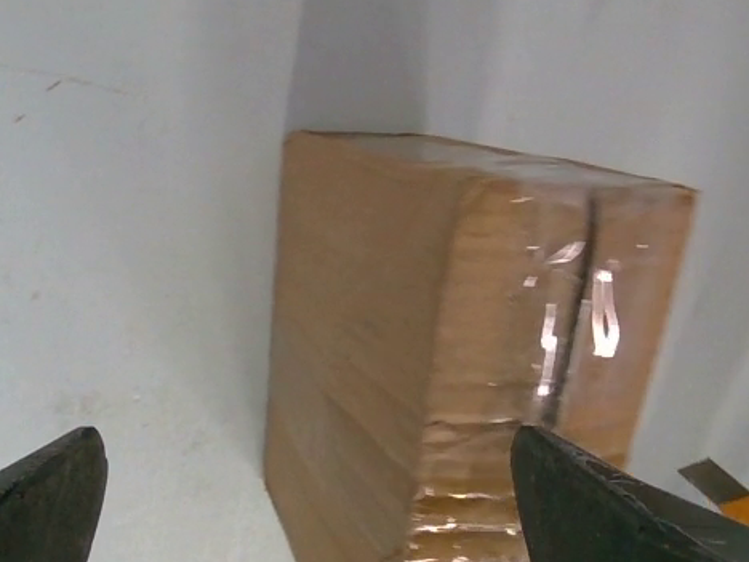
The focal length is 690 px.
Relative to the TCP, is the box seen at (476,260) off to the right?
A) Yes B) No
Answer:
A) Yes
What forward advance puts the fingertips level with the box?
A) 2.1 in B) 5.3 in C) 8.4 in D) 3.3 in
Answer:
A) 2.1 in
